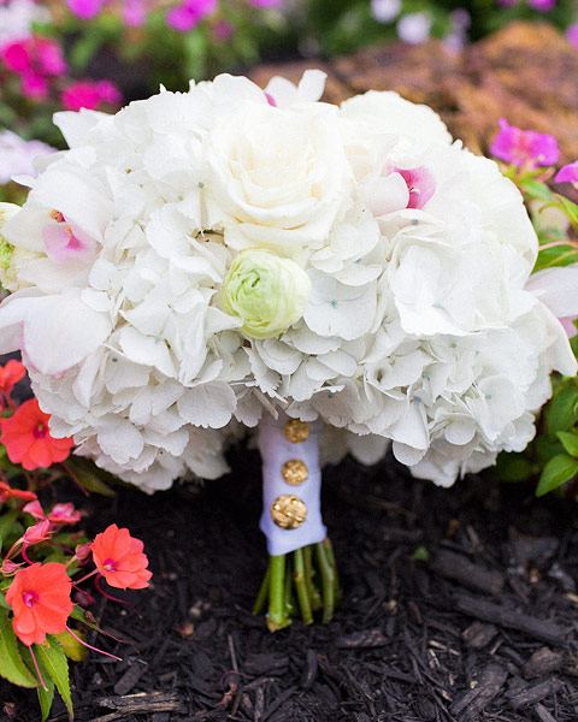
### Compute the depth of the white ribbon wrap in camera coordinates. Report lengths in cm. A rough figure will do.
78cm from the camera.

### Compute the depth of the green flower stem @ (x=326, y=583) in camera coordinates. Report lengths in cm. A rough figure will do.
82cm from the camera.

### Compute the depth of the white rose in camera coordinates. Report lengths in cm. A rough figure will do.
65cm from the camera.

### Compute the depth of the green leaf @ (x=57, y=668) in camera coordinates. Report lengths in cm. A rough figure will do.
68cm from the camera.

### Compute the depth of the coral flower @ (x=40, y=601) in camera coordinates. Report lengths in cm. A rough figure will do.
66cm from the camera.

